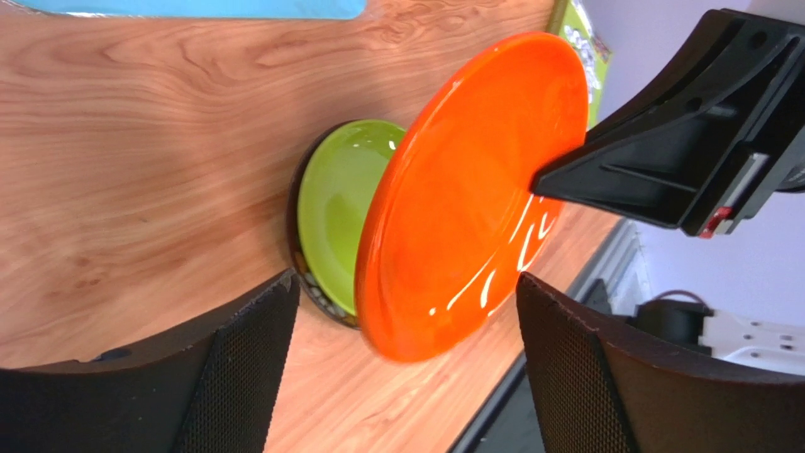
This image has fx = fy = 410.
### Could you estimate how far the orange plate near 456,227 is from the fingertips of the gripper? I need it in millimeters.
55 mm

